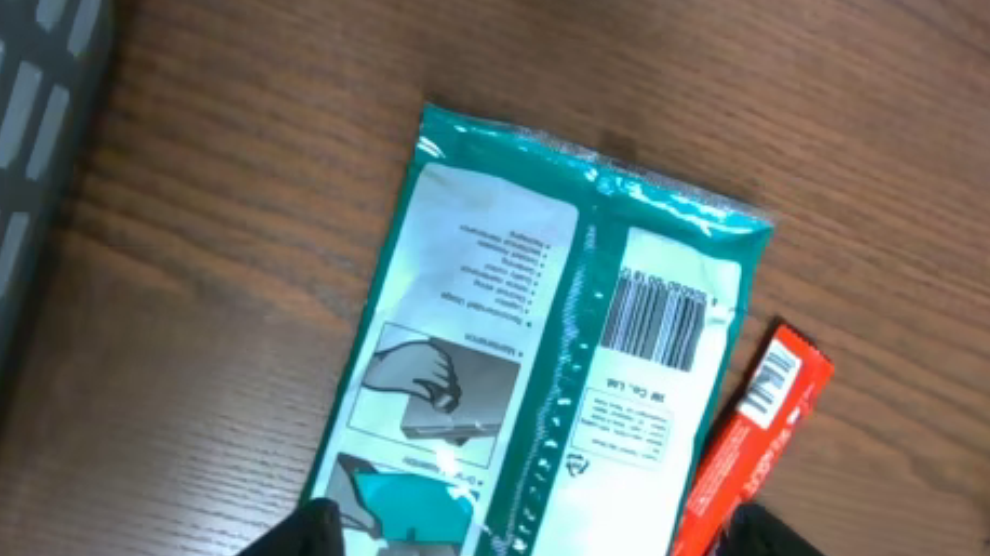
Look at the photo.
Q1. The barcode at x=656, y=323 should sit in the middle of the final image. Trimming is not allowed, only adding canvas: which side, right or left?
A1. right

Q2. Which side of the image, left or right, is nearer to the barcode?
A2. right

